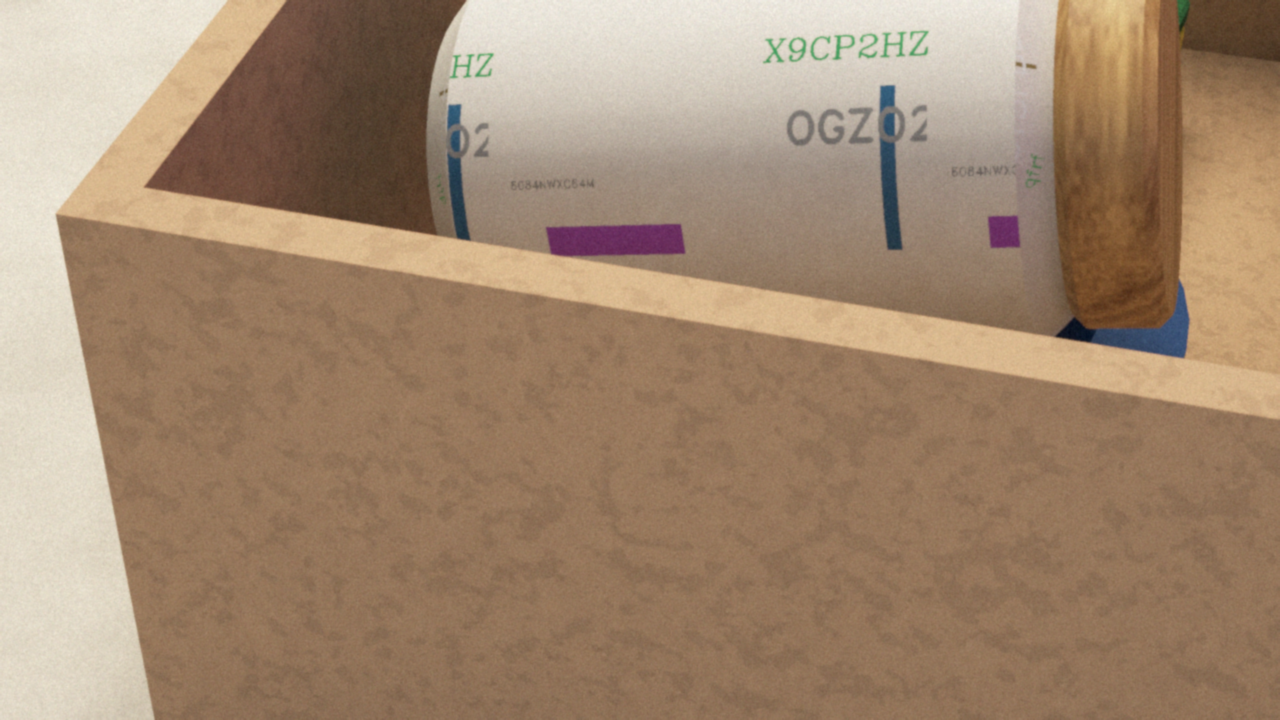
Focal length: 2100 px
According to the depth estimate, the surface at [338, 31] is 14 inches from the camera.
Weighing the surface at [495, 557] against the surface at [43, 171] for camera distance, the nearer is the surface at [495, 557].
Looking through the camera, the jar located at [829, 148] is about 12 inches away.
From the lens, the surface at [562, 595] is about 12 inches away.
